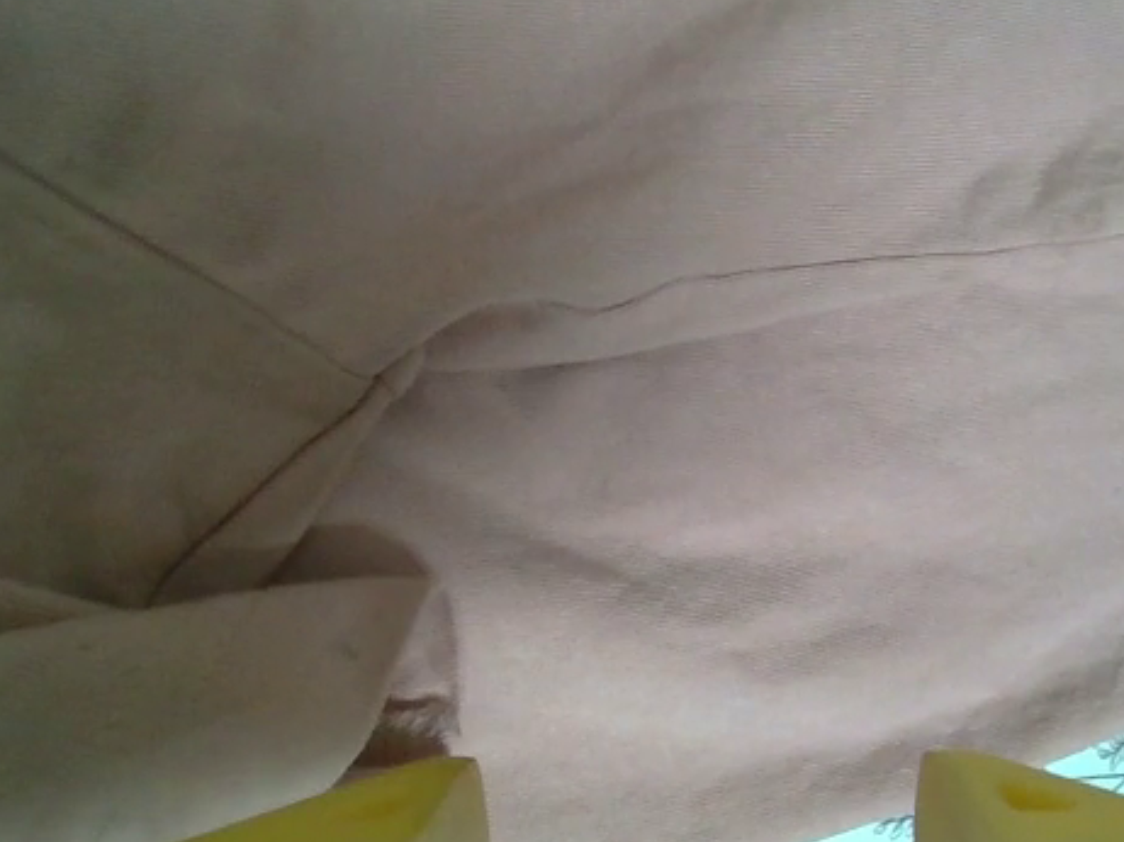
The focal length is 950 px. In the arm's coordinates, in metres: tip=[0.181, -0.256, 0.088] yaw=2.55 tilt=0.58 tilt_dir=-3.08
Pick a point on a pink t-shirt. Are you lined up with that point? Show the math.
Pink t-shirt: pixel (750, 351)
Spot straight below the gripper: (497, 615)
Gap right in the image ≈ 0.048 m
Gap up in the image ≈ 0.043 m
Image right, in the arm's axes = (cos(yaw), sin(yaw)) = (cos(2.55), sin(2.55)) = (-0.830, 0.558)
Image up, in the arm's axes = (-sin(yaw), cos(yaw)) = (-0.558, -0.830)
Move = gap right × image right + gap up × image up = 0.048 × (-0.830, 0.558) + 0.043 × (-0.558, -0.830) = (-0.064, -0.009) m
New position = tip + move = (0.181, -0.256) + (-0.064, -0.009) = (0.117, -0.265) m
Distance to move = √((-0.064)² + (-0.009)²) = 0.065 m
Lined up (within 0.02 m)? 0.065 ≥ 0.02, so no
